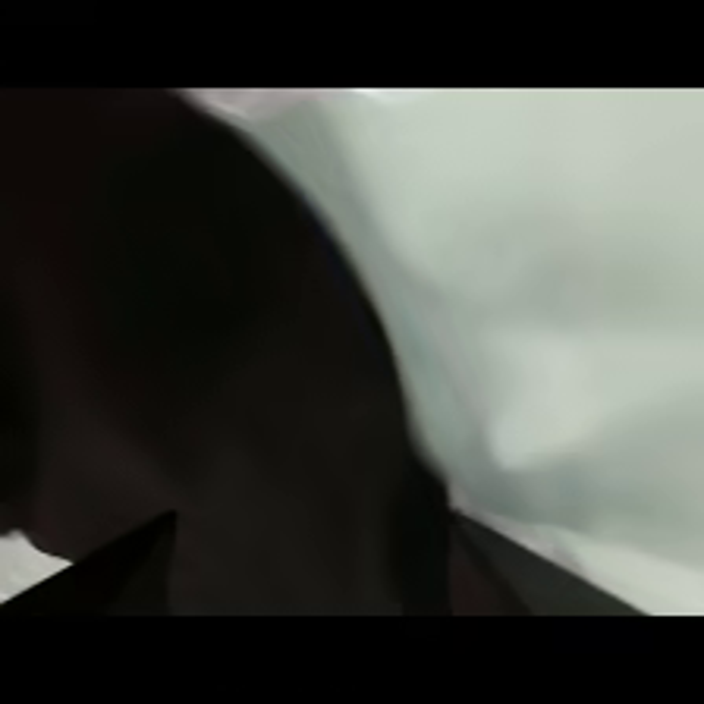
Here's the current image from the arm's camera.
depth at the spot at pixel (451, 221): 5.3 inches.
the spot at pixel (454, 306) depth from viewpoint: 5.6 inches.
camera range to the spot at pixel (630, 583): 5.9 inches.
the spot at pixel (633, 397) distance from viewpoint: 5.1 inches.
